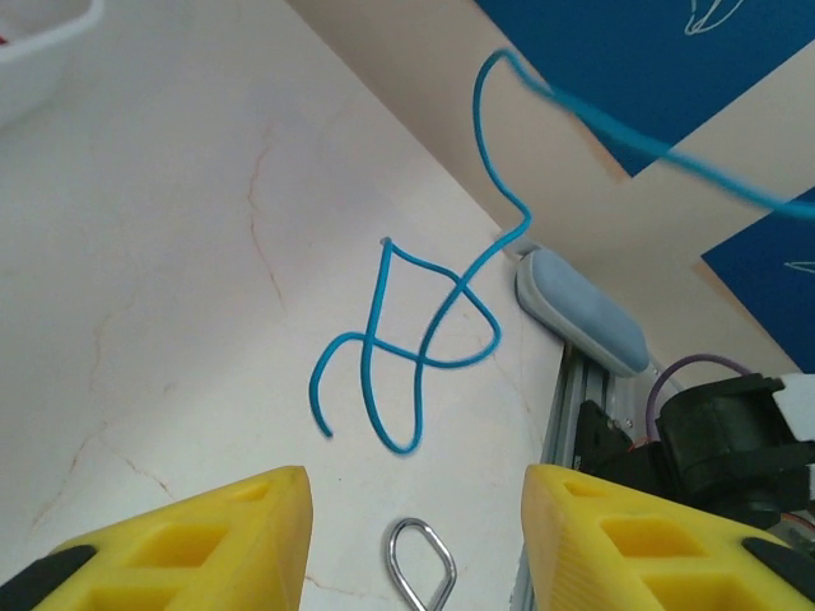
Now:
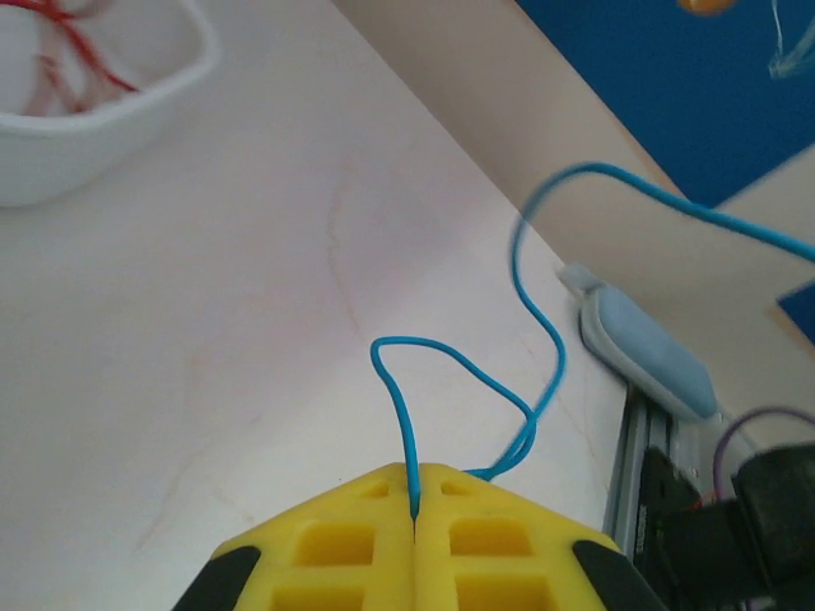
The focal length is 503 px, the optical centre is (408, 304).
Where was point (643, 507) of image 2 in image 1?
[578, 457]
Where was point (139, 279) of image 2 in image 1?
[33, 250]
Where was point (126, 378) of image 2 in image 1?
[20, 353]
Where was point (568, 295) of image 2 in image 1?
[505, 260]
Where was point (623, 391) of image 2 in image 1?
[560, 349]
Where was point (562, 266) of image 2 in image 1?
[499, 232]
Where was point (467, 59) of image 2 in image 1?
[396, 24]
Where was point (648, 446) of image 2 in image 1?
[584, 400]
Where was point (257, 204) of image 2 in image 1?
[169, 172]
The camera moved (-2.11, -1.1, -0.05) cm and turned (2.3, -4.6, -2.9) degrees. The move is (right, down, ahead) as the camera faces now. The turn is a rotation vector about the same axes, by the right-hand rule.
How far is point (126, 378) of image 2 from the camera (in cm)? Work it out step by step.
Same point in image 1: (20, 353)
Lens distortion: small
With the camera's turn undone = (20, 353) rotated by (-2.3, 4.6, 2.9) degrees = (77, 352)
Parallax in x = 77 − 126 = -49 px
Pixels from centre = 77 − 408 = -331 px
Depth = (focal length × move right − pixels from centre × move ahead) ÷ parallax = (503 × (-2.11) − (-331) × (-0.05)) ÷ (-49) = (-1061.33 − 16.55) ÷ (-49) = -1077.88 ÷ (-49) = 22.0 cm
